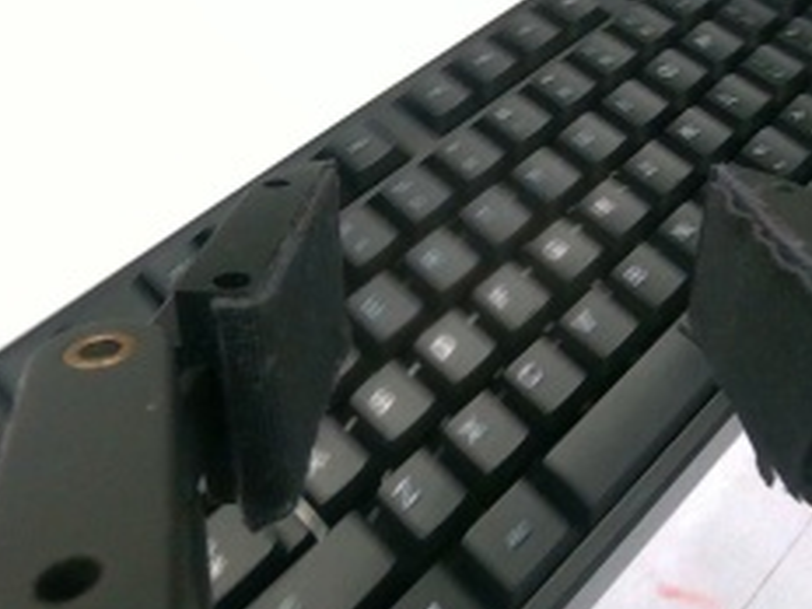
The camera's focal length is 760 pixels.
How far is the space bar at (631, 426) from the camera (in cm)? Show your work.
Real span ≈ 1.6 cm
Opposite edges: (602, 398), (657, 452)
Span in the image = sqrt((657 - 602)^2 + (452 - 398)^2) = 77 px
Distance from the camera = focal length * real span / span in the image = 760 * 1.6 / 77 = 15.8 cm
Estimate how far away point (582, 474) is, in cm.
15.9
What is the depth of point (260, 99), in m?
0.241
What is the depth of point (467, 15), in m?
0.265
